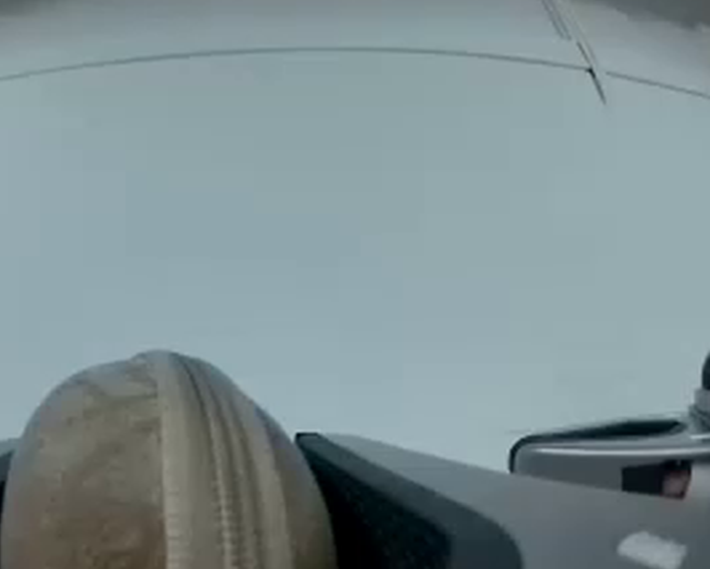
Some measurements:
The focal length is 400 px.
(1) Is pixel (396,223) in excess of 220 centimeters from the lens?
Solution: no
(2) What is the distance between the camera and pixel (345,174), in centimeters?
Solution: ~106.4 centimeters
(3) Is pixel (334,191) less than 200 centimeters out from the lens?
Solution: yes
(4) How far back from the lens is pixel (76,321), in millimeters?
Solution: ~804 millimeters
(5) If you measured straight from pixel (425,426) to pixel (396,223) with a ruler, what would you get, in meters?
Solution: ~0.478 meters
